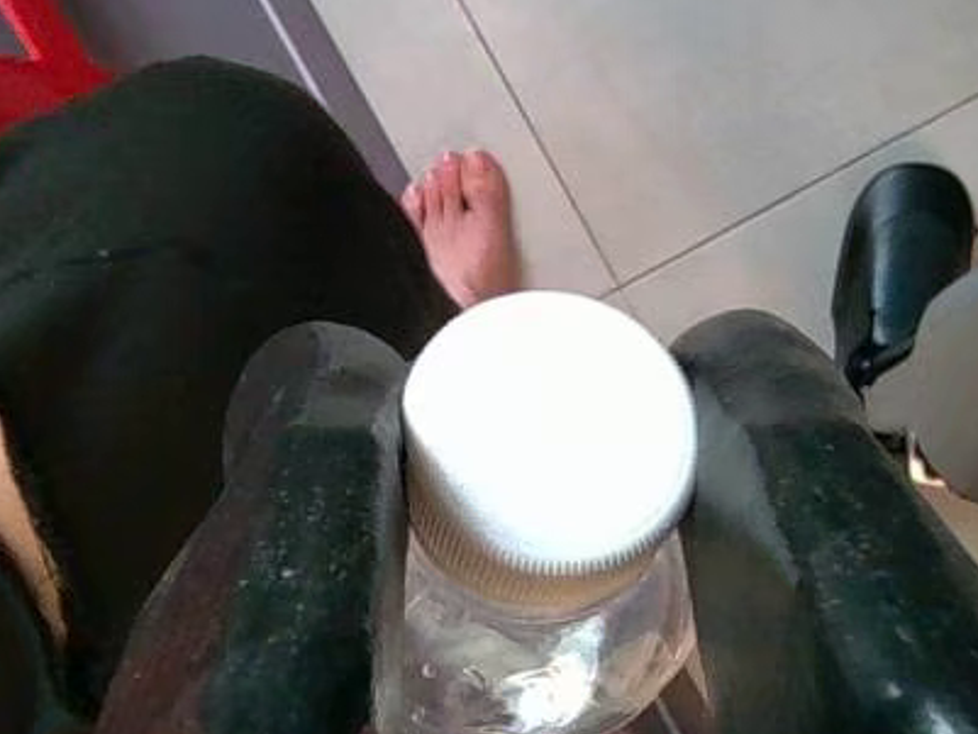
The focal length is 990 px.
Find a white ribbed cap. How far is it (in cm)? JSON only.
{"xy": [547, 410], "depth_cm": 8.7}
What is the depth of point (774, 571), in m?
0.066
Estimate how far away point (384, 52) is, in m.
0.684
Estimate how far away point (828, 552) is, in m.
0.062
